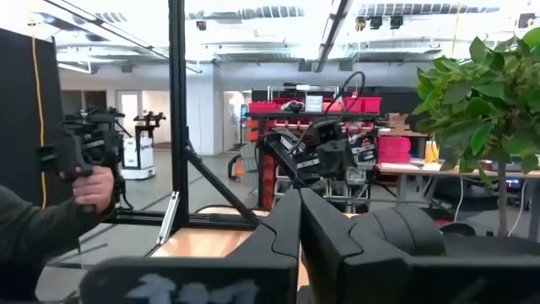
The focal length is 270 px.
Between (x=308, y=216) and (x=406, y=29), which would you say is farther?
(x=406, y=29)

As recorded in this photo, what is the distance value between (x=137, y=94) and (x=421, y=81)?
4.799 m

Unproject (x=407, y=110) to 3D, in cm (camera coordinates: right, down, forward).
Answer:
(190.8, -59.9, 379.4)

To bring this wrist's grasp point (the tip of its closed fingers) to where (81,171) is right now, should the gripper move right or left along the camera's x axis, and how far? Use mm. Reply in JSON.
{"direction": "left", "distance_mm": 358}

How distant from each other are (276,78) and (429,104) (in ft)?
13.714

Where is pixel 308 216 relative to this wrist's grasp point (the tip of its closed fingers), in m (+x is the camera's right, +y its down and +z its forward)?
(0.001, 0.001, -0.025)

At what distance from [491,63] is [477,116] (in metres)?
0.063

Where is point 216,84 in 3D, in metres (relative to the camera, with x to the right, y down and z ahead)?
(-0.911, -1.131, 4.527)

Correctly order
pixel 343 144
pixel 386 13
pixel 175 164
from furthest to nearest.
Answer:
1. pixel 386 13
2. pixel 175 164
3. pixel 343 144

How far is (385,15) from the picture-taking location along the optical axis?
3.497m

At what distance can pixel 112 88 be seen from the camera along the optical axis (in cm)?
443.8

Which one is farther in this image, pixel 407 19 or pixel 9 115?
pixel 407 19

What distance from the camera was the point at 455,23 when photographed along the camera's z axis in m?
3.441

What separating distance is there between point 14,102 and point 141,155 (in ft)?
6.639

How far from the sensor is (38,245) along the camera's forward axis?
0.543 m

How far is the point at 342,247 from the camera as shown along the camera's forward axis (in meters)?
0.061

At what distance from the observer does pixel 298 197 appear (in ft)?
0.311

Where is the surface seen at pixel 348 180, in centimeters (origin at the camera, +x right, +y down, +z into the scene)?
(60.5, 21.4, 215.4)

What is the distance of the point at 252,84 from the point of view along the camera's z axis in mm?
4489

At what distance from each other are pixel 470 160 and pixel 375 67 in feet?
13.632

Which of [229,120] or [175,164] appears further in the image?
[229,120]

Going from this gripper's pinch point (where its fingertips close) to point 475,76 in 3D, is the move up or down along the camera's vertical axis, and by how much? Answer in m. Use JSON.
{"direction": "up", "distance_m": 0.113}

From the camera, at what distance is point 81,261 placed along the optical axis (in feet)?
6.633

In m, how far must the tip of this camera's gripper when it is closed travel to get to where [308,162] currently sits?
0.499

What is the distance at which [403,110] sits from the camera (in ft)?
12.478

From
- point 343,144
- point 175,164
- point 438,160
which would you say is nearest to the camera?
point 343,144

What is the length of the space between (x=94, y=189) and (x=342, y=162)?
0.493m
